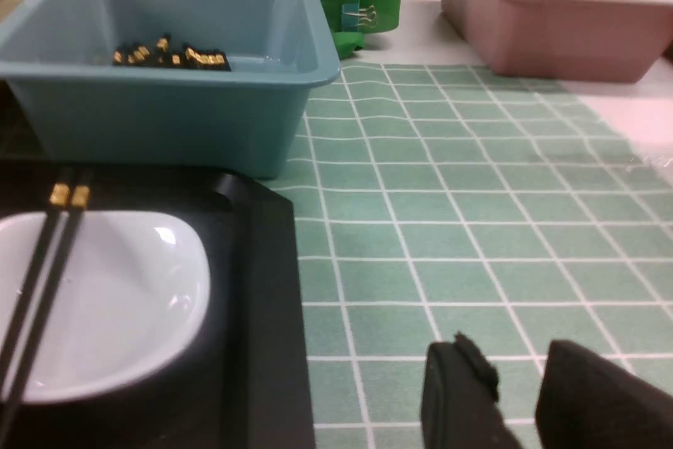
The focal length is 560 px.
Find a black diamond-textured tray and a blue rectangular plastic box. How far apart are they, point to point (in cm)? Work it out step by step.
Black diamond-textured tray: at (267, 299), depth ≈ 28.6 cm
Blue rectangular plastic box: at (166, 119), depth ≈ 36.8 cm
Gap across the image ≈ 12.8 cm
Depth gap = 36.8 - 28.6 = 8.2 cm
Total distance = √(gap across the image² + depth gap²) = √(12.8² + 8.2²) = 15.2 cm
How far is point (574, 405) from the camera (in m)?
0.091
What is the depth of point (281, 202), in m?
0.349
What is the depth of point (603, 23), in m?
0.561
